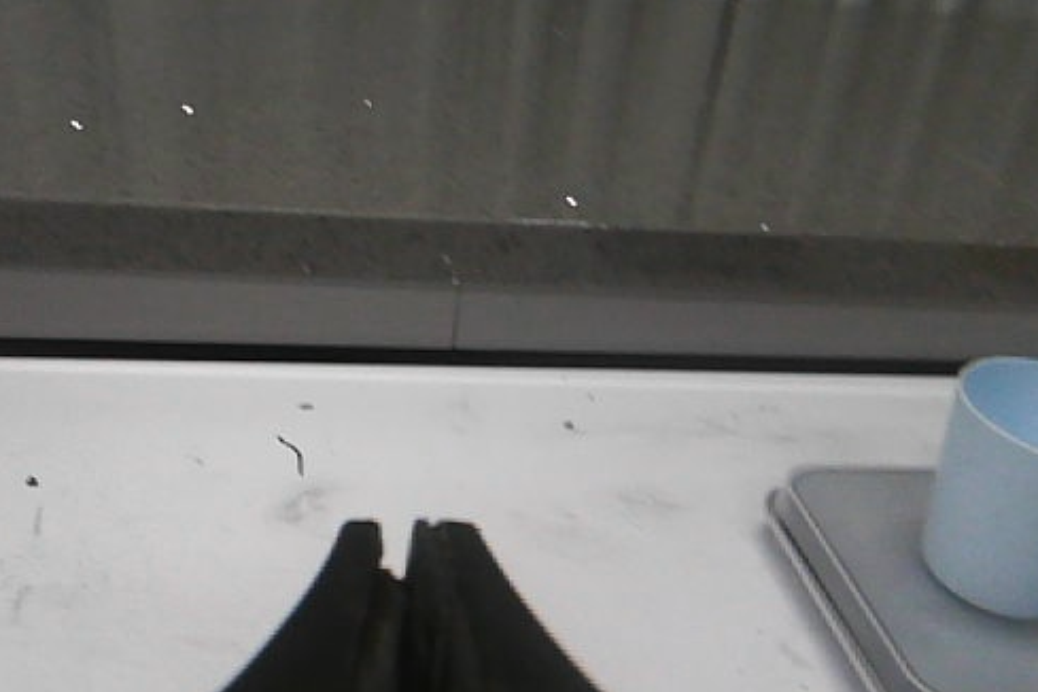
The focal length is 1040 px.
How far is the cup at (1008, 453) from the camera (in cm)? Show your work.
Real size ≈ 10.4 cm
Edges: (1008, 357), (1008, 618)
Size in pixels = 618 − 357 = 261 px
Depth = focal length × real size ÷ size in pixels = 1040 × 10.4 ÷ 261 = 41.4 cm
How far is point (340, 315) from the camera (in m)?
0.608
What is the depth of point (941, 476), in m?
0.426
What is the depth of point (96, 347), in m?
0.602
